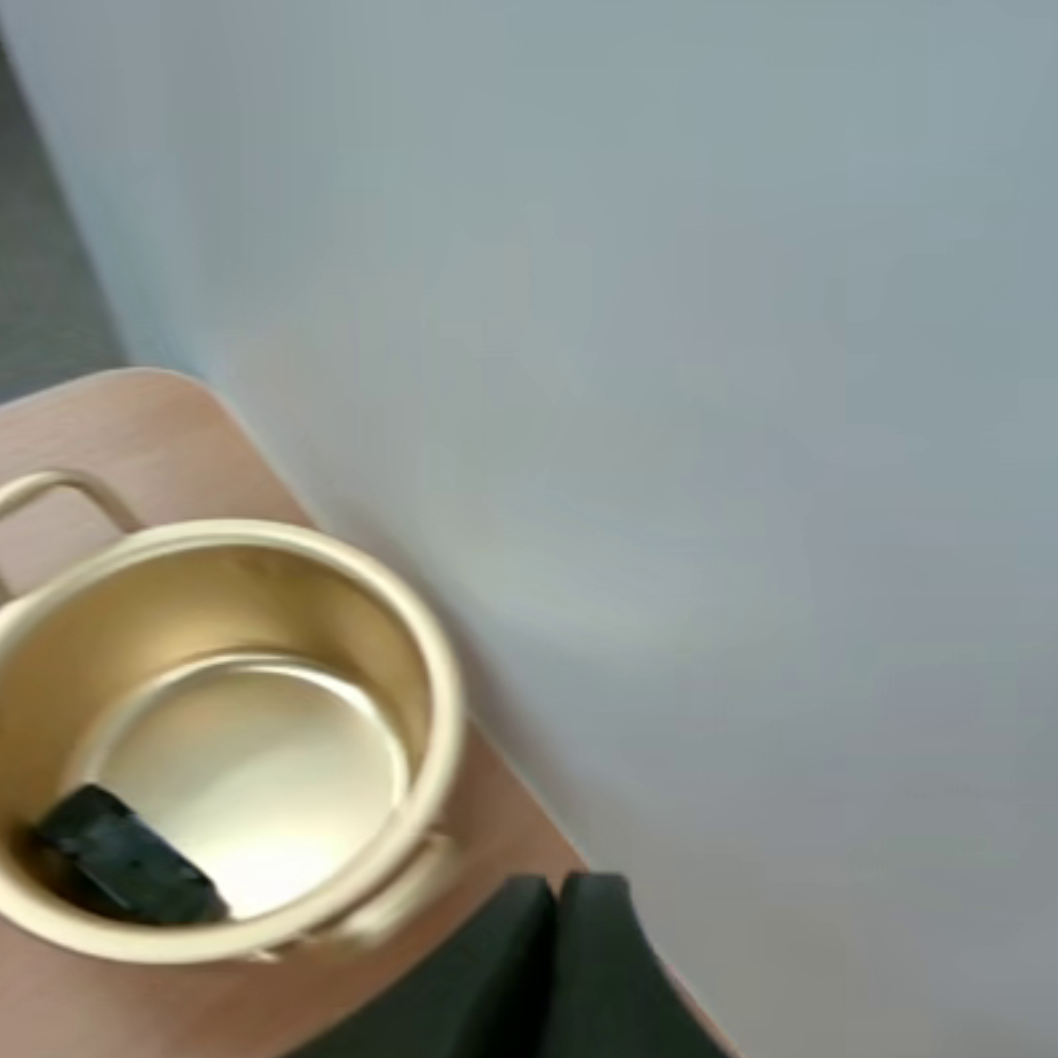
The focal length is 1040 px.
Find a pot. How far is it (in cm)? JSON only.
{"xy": [196, 743], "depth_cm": 41.3}
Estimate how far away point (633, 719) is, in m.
0.311
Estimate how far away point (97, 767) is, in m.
0.401
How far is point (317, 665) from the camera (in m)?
0.437
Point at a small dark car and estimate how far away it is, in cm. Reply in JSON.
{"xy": [127, 858], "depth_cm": 32.6}
